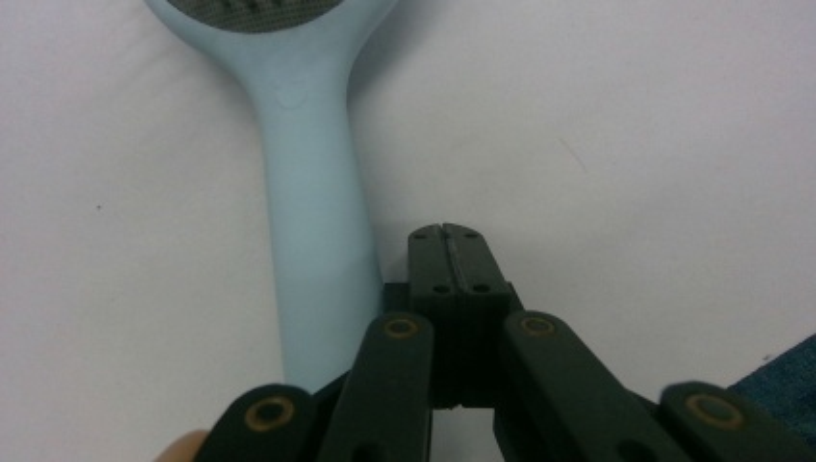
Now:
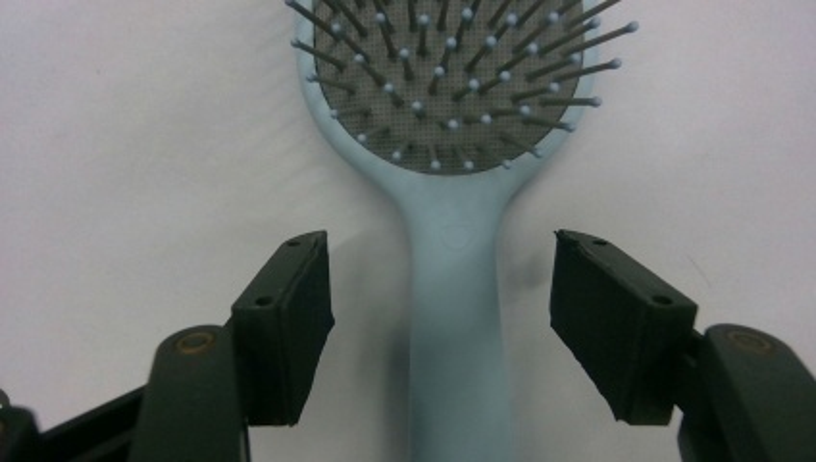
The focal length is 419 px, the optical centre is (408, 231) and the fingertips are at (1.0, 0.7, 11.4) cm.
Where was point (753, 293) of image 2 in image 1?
[633, 177]
